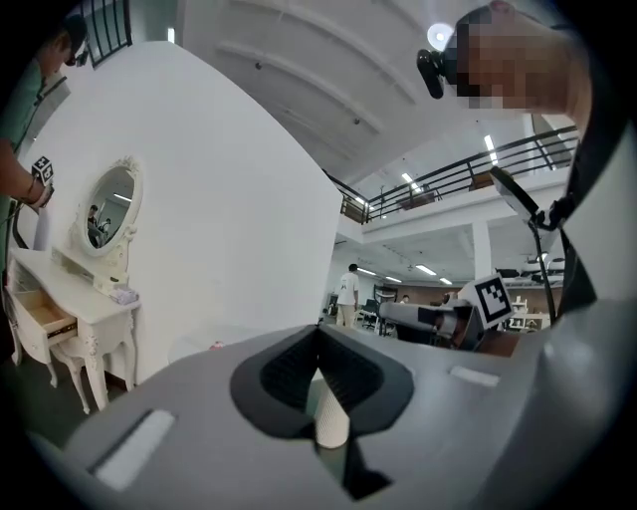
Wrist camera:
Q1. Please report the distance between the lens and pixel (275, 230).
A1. 1017mm.

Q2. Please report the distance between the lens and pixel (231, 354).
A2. 60mm.

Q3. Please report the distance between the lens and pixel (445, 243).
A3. 2651mm.

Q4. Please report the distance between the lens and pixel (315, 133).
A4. 3951mm.

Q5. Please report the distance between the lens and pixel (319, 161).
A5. 4950mm.

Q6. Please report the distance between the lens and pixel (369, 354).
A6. 63mm.

